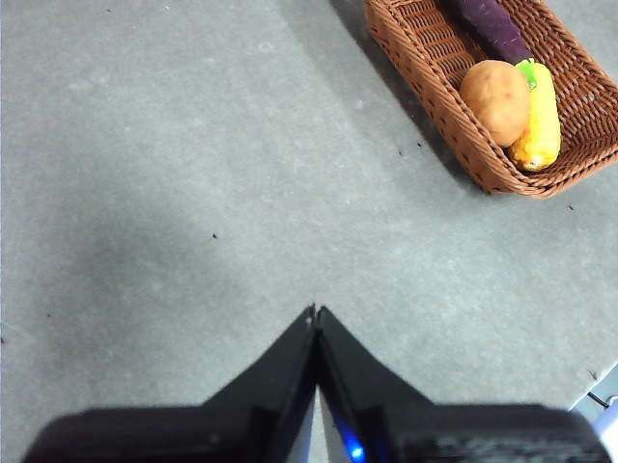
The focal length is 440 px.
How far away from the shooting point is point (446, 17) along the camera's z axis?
46.9 cm

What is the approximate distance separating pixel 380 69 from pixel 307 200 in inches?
6.97

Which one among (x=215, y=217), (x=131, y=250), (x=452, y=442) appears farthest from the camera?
(x=215, y=217)

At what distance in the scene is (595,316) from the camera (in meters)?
0.38

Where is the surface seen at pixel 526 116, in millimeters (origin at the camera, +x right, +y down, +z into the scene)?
(175, -97, 366)

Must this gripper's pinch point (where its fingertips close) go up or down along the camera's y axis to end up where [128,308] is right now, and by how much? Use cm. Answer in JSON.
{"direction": "down", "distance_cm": 2.5}

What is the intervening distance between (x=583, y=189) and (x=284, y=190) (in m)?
0.31

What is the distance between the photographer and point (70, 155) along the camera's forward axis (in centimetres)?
33.3

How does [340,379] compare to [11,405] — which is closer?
[340,379]

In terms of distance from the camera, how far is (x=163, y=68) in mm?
386

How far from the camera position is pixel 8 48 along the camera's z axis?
35.8cm

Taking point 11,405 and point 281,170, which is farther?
point 281,170

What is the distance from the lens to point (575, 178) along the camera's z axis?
13.91 inches

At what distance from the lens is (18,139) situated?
0.33 meters

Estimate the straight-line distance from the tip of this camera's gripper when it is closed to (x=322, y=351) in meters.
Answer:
0.03

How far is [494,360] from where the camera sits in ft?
1.13

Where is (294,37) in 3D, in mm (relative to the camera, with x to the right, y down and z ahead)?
(-22, -195, 440)

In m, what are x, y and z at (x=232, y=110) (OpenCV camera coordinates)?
(-0.074, -0.107, 0.386)

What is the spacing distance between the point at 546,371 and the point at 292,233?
9.05 inches

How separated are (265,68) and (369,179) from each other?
5.75 inches

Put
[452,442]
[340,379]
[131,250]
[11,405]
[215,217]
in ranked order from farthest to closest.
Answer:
[215,217], [131,250], [11,405], [340,379], [452,442]

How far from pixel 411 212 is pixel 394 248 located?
4.0cm

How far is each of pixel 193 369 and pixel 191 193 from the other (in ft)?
0.44

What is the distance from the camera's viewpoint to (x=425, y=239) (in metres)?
0.38

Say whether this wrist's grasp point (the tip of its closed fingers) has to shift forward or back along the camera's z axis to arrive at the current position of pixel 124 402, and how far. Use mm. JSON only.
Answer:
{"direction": "forward", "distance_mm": 142}

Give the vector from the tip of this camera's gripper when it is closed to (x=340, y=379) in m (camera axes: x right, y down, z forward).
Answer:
(0.005, 0.002, -0.045)

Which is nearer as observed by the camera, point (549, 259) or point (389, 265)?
point (389, 265)
